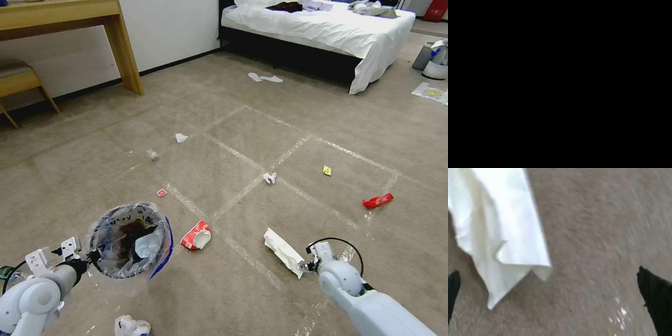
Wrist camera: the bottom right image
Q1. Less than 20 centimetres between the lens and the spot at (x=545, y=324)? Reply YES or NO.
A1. NO

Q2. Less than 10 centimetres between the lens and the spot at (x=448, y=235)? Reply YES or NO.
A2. NO

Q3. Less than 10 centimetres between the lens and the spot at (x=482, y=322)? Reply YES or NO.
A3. NO

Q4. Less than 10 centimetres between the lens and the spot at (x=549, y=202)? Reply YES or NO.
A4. NO

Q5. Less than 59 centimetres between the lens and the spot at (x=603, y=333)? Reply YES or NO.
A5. YES

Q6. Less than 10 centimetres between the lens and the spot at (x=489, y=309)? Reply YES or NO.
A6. NO

